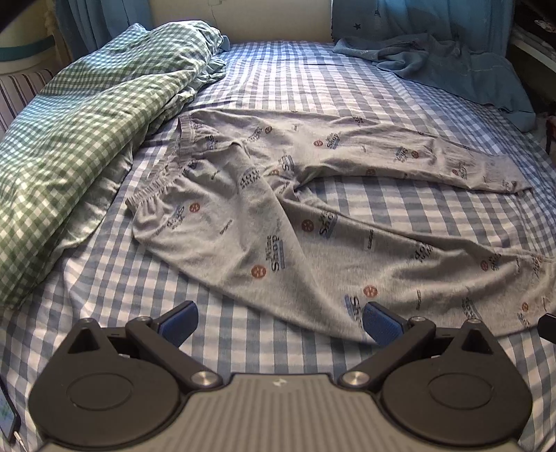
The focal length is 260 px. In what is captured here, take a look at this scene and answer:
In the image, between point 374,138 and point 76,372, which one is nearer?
point 76,372

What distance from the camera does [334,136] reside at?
447mm

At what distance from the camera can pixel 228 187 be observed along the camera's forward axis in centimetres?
37.1

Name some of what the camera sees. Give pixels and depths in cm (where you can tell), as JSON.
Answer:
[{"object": "blue cloth", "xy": [444, 66], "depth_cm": 73.4}, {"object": "green checked duvet", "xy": [80, 132], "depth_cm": 32.8}, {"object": "phone", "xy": [8, 417]}]

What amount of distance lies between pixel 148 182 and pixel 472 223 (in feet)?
1.827

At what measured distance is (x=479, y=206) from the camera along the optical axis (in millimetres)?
372

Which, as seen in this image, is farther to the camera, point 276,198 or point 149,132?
point 149,132

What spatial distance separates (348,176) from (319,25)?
38.09 inches

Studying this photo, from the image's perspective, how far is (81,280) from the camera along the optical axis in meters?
0.291

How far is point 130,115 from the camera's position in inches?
15.04

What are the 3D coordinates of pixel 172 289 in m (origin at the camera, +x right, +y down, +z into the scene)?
(-0.131, 0.060, 0.292)

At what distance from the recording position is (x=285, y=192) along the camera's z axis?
34.7 centimetres

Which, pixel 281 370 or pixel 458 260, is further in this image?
pixel 458 260

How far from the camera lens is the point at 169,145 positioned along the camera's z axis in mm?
450

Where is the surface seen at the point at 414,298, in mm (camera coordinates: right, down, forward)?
(157, 68, 269)

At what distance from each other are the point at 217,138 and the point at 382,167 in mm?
281

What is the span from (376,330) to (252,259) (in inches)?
8.01

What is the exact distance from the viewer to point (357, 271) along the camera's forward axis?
11.86 inches
